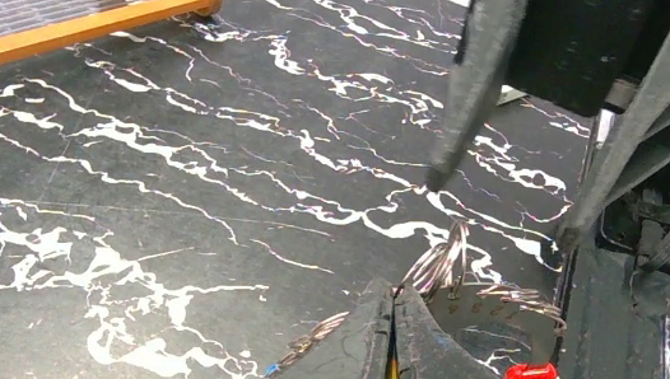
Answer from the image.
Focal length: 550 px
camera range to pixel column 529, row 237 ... 37 centimetres
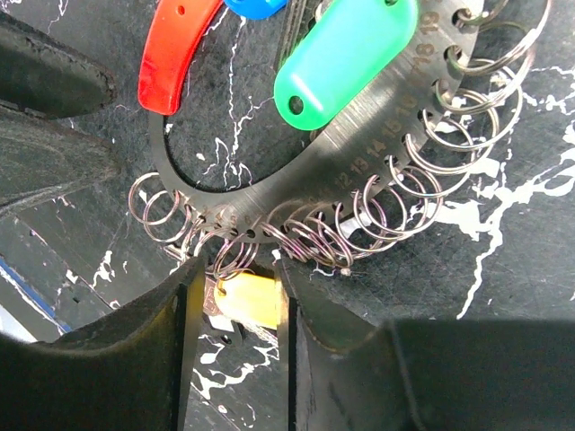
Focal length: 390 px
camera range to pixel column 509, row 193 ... 12 centimetres
